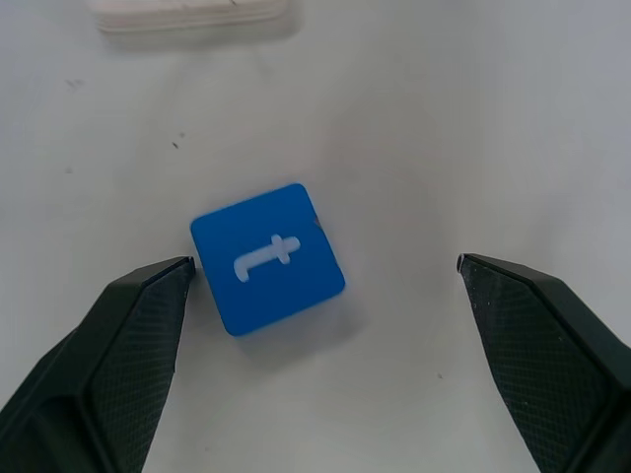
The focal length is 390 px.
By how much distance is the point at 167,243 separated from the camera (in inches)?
4.59

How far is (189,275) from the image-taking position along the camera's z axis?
10.7cm

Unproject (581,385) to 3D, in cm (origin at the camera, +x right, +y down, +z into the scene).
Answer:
(4.3, 2.4, 6.0)

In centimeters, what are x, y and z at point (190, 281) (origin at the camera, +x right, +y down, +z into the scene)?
(-3.4, 1.3, 11.1)

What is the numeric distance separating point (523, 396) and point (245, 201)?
0.260ft

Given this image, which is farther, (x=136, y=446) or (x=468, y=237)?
(x=468, y=237)

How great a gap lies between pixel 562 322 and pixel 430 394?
0.052m

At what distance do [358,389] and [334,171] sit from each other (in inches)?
2.65

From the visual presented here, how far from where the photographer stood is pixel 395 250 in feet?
0.397

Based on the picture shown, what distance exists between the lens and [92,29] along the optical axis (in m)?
0.129

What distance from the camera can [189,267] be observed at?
10.7 centimetres

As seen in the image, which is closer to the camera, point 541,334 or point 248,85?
point 541,334

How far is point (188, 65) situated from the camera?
0.130 meters

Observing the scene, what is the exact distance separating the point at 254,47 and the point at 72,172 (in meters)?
0.073

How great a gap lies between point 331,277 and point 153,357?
0.047 meters

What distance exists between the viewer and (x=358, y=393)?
106 mm

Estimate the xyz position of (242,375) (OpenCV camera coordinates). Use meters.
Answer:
(-0.018, 0.038, 0.105)

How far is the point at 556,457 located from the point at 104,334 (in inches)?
3.09

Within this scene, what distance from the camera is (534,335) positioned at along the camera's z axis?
0.232ft

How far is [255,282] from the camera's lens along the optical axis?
0.334 ft
